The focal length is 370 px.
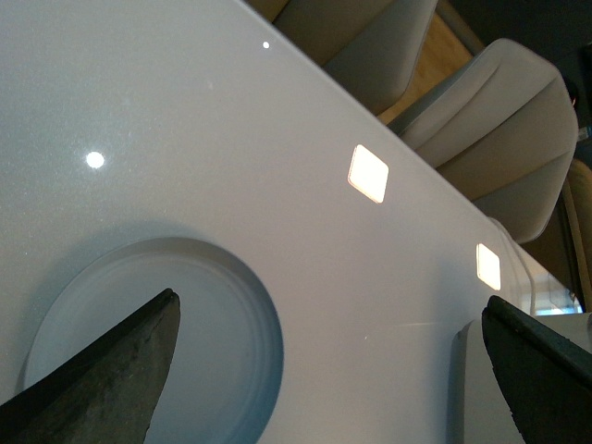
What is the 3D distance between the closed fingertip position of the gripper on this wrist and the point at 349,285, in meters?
0.40

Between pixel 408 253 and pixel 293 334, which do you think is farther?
pixel 408 253

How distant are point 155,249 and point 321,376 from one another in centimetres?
22.8

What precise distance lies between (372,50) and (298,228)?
0.36m

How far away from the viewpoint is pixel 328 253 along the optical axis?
48.9 centimetres

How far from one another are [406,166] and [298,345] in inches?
17.10

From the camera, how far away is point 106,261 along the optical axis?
318 millimetres

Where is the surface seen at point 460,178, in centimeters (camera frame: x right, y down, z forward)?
(38.1, -11.4, 85.0)

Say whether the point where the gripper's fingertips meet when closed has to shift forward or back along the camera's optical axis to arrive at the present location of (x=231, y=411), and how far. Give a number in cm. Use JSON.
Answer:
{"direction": "forward", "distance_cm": 23.4}

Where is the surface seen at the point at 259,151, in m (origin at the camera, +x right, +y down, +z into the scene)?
(-0.047, -0.098, 0.477)

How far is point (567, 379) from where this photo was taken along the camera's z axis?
2.85 inches

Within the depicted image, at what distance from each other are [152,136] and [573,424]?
1.325ft

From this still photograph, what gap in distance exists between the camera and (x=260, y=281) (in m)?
0.38

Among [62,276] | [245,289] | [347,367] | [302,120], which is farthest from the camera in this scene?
[302,120]

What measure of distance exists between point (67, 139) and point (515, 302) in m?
0.84

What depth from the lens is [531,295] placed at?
0.83 metres

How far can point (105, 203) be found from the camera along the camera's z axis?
337 mm

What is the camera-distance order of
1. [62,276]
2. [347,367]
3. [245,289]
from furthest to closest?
[347,367] → [245,289] → [62,276]

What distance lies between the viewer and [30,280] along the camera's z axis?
11.13 inches

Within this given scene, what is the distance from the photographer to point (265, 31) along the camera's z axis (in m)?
0.58

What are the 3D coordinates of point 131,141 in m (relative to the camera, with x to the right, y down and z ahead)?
(-0.167, -0.087, 0.375)

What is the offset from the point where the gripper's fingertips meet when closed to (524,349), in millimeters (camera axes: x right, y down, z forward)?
(43, 6, -18)

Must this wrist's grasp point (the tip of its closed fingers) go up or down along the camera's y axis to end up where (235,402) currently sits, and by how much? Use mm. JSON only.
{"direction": "down", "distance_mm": 142}

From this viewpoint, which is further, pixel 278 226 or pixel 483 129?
pixel 483 129

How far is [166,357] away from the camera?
92 mm

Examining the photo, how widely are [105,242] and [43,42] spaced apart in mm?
212

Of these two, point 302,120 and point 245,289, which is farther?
point 302,120
